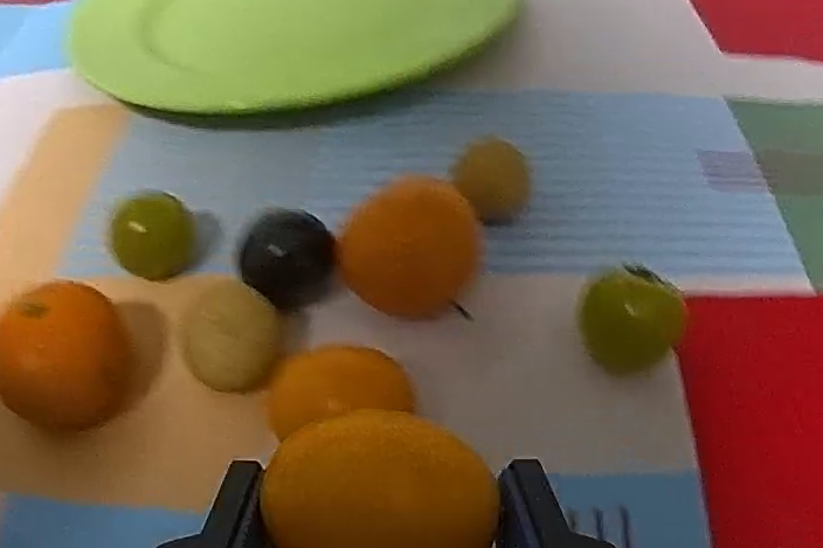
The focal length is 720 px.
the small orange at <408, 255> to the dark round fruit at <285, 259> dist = 3.5 centimetres
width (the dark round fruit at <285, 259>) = 2.7 centimetres
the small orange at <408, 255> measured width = 3.8 centimetres
